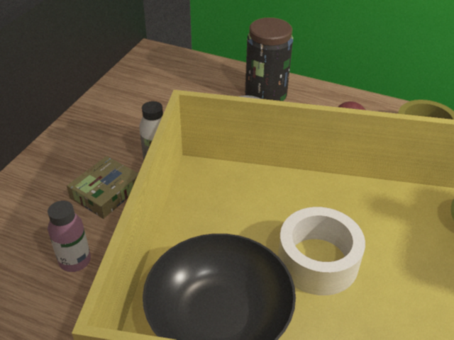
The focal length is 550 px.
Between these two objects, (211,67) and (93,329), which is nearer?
(93,329)

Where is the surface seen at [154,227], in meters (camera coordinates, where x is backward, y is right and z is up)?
(-0.736, -0.098, -0.078)

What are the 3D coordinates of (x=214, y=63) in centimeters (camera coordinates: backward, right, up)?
(-107.0, -2.4, 20.9)

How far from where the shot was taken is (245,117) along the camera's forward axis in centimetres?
79.3

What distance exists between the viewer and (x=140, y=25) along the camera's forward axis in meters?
1.108

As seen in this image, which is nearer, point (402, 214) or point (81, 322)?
point (81, 322)

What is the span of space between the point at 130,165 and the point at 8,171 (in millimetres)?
187

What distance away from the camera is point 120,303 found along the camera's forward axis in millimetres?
617

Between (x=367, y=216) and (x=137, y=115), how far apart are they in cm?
42.6

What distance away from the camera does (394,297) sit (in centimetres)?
67.5

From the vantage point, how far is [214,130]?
0.820 meters

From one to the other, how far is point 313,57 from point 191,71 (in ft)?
1.261

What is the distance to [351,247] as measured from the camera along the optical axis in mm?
688

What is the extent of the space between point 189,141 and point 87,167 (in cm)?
16.3

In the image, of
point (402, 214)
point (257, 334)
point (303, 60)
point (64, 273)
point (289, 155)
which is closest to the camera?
point (257, 334)

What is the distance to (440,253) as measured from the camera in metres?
0.727

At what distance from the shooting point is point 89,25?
0.945 metres
